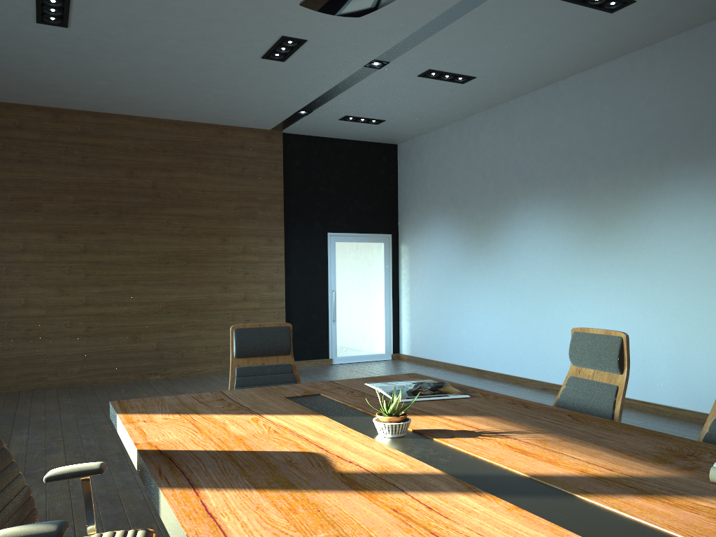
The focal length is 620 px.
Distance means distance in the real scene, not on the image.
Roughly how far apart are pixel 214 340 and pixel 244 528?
26.1ft

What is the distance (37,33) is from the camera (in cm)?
575

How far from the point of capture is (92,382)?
27.7 ft

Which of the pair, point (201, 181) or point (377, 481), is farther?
point (201, 181)

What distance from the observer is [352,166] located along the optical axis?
10.3 meters

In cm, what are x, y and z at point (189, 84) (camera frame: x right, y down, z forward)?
(-199, -251, 729)

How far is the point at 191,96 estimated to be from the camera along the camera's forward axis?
7.76 metres

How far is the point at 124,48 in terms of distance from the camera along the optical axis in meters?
6.16

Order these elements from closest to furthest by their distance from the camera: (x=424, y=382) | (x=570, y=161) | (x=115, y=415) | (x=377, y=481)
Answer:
1. (x=377, y=481)
2. (x=115, y=415)
3. (x=424, y=382)
4. (x=570, y=161)

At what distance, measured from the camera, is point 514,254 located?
8100mm

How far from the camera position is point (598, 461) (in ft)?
6.48

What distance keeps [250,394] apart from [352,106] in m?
5.95

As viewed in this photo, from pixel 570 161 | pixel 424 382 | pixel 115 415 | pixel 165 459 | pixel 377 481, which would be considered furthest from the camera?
pixel 570 161

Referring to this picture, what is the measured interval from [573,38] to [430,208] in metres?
4.07

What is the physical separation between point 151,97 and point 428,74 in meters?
3.49

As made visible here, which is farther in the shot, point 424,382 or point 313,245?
point 313,245

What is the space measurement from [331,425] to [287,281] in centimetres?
742

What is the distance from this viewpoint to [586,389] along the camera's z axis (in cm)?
315

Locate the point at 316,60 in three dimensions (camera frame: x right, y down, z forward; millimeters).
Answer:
(-440, -2504, 6555)

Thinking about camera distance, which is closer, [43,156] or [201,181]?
[43,156]

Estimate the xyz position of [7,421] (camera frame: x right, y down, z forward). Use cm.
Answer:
(-353, 126, 623)

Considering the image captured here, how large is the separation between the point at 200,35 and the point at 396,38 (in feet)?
6.14

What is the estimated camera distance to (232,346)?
12.5 ft
